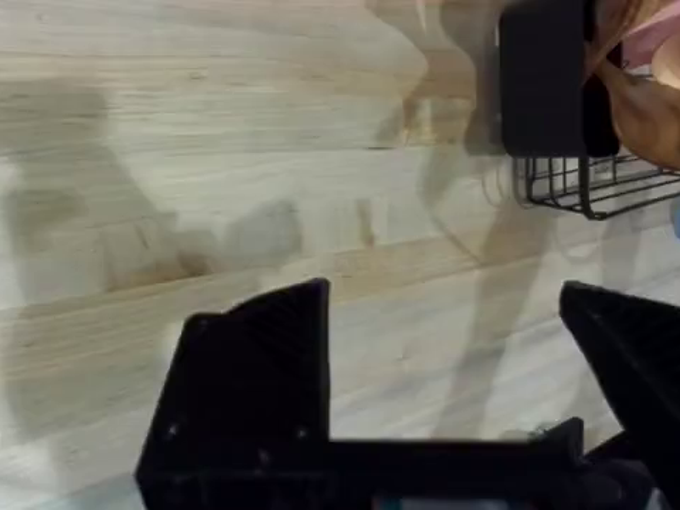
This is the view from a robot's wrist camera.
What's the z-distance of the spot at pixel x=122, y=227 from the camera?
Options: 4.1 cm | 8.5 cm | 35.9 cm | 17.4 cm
35.9 cm
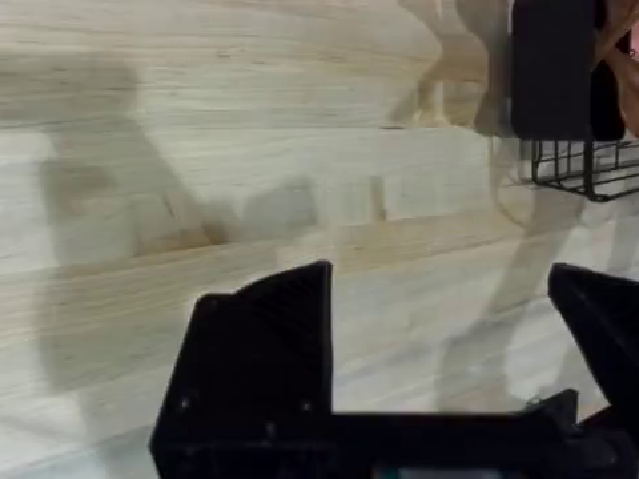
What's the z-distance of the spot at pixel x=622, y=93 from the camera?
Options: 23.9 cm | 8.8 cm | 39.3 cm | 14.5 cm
39.3 cm
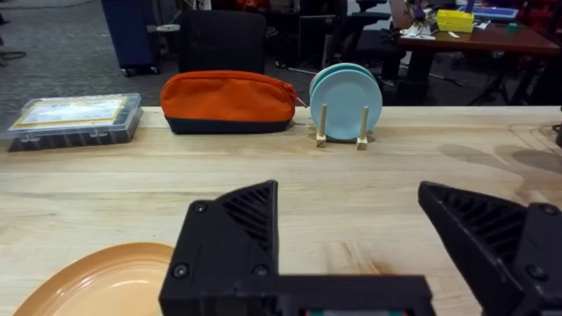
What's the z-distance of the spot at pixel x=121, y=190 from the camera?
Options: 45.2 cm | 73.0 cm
45.2 cm
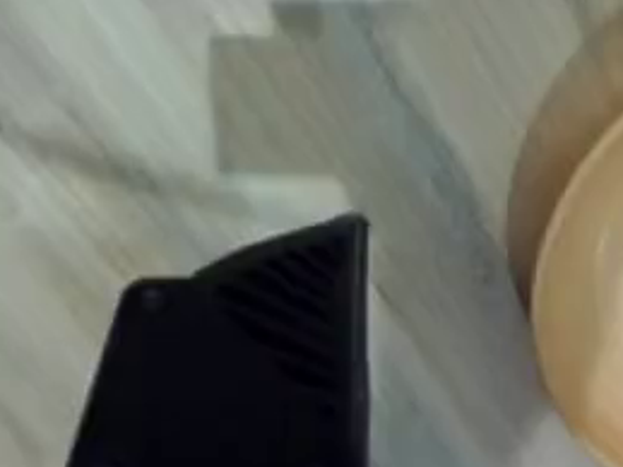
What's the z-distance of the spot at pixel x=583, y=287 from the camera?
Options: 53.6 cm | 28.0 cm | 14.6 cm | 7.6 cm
28.0 cm
